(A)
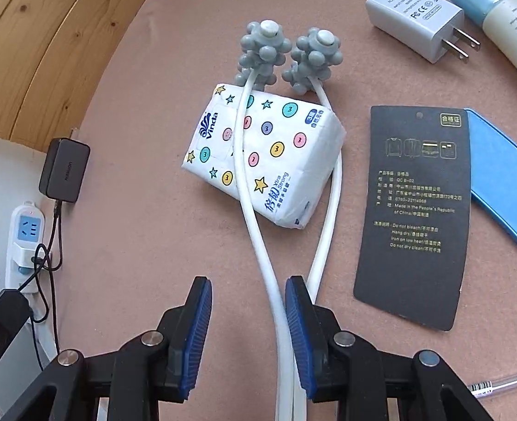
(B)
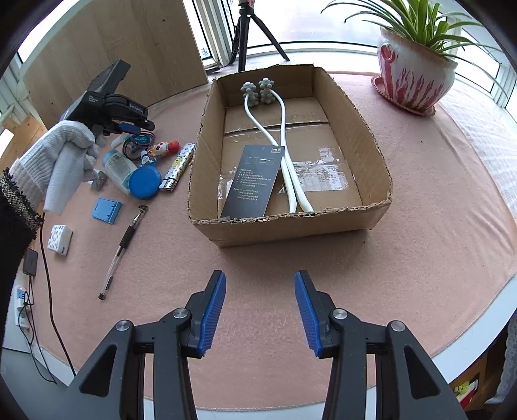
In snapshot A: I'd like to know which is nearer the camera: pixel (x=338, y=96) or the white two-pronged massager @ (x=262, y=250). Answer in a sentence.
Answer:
The white two-pronged massager @ (x=262, y=250) is nearer.
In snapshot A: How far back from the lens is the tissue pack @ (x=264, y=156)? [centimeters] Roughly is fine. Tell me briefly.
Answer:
Roughly 12 centimeters.
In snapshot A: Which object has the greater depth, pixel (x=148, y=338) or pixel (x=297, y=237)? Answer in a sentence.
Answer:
I think pixel (x=297, y=237).
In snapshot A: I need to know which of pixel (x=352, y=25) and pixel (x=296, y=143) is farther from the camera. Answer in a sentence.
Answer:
Pixel (x=352, y=25) lies farther out.
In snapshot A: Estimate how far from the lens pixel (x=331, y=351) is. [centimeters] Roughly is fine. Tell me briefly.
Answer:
Around 7 centimeters.
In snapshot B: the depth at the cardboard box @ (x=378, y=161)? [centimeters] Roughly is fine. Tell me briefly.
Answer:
15 centimeters from the camera.
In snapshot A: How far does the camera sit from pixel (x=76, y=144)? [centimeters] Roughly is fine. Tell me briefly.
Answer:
25 centimeters, roughly.
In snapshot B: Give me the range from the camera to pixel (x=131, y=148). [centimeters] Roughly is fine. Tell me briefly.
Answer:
29 centimeters.
